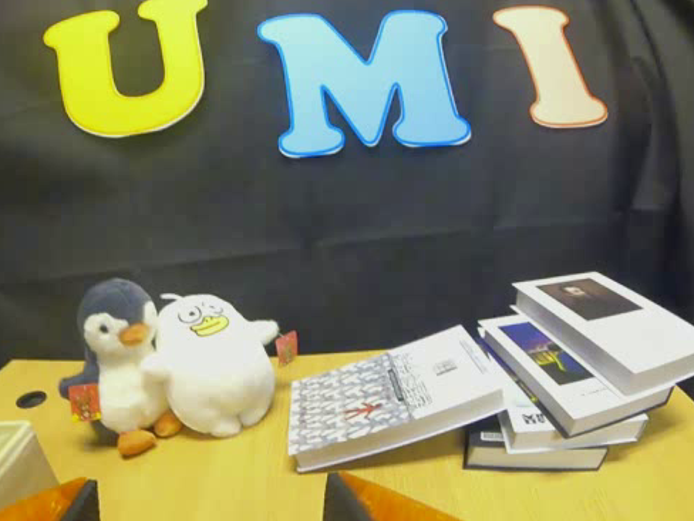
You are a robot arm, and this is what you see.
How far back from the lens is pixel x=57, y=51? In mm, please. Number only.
679
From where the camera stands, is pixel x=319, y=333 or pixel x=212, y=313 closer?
pixel x=212, y=313
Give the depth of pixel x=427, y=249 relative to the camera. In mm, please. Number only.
847
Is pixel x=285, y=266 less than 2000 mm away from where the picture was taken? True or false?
True
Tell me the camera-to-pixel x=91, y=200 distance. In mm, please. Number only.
755
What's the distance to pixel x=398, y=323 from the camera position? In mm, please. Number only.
874
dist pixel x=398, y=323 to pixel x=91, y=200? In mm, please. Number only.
631
